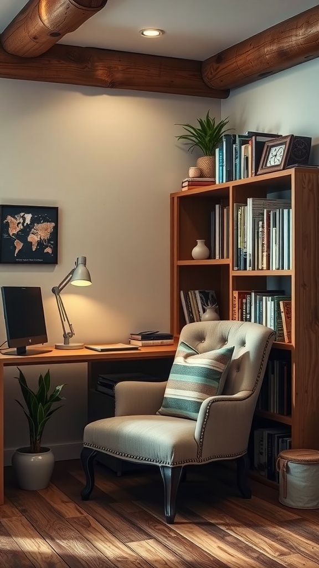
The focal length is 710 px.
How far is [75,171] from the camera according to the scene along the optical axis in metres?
4.50

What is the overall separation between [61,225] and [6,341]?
825 mm

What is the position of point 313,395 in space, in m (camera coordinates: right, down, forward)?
(0.81, 0.58, 3.72)

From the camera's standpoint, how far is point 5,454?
4.32 meters

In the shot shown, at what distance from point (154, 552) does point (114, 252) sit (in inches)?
84.9

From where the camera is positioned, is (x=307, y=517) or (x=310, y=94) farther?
(x=310, y=94)

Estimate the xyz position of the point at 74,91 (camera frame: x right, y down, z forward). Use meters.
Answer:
(-0.54, -1.22, 4.49)

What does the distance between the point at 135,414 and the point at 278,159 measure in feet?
5.20

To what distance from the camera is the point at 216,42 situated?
429 centimetres

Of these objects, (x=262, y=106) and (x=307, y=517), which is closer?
(x=307, y=517)

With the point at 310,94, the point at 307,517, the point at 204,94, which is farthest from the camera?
the point at 204,94

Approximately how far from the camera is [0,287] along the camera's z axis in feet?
14.0

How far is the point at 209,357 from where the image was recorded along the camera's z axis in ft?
12.0

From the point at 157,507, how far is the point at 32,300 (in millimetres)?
1371

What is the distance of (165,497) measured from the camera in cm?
325

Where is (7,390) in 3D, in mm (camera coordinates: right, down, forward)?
(-932, 653, 4336)

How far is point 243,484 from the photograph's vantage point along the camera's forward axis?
364 centimetres

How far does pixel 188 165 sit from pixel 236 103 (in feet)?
1.70

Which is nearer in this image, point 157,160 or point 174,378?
point 174,378

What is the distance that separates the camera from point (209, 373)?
3.61 meters

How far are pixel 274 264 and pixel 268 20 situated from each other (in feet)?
4.43

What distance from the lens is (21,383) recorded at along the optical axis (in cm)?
392

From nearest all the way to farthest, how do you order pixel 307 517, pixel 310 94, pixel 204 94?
pixel 307 517, pixel 310 94, pixel 204 94
